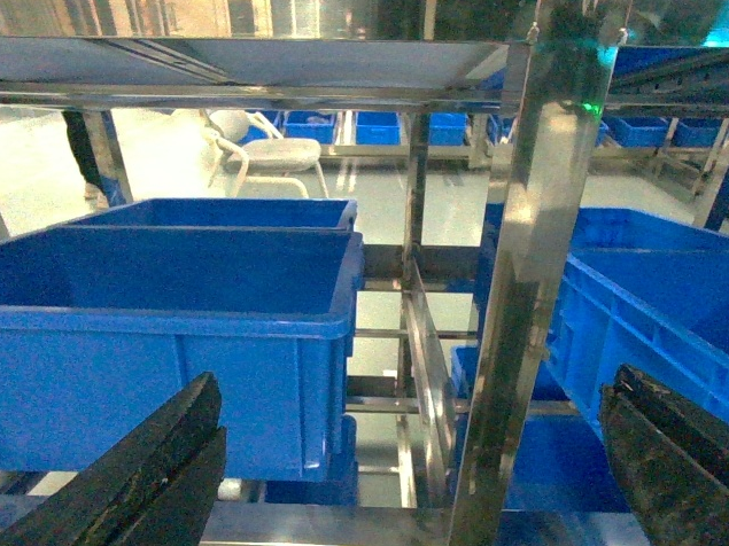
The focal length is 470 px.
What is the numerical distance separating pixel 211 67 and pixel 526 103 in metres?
0.250

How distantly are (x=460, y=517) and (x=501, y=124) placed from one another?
0.931 feet

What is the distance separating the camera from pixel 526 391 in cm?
28.7

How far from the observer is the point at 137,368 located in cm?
39.3

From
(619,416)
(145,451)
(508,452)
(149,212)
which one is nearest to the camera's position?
(145,451)

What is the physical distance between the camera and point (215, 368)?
387mm

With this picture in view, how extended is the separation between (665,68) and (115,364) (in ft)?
1.769

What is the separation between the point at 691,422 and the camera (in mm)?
75

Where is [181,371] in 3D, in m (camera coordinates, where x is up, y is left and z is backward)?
(-0.083, 0.153, -0.388)

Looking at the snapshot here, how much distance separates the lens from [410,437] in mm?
1162

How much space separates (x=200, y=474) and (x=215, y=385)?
0.018 meters

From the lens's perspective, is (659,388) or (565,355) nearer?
(659,388)

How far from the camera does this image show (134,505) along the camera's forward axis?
69 mm

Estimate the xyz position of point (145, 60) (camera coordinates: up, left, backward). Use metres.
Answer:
(0.141, 0.145, -0.311)

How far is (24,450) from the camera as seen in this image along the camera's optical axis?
1.438 ft

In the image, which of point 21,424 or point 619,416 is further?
point 21,424

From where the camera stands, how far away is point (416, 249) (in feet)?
3.456

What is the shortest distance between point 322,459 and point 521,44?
365 millimetres

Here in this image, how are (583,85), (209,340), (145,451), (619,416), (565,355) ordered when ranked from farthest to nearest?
1. (565,355)
2. (209,340)
3. (583,85)
4. (619,416)
5. (145,451)

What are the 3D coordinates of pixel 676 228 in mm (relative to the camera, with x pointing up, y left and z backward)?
(85, -594, -864)

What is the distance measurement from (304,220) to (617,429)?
3.076 feet

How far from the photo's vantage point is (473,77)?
0.378 meters

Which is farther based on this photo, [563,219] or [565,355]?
[565,355]
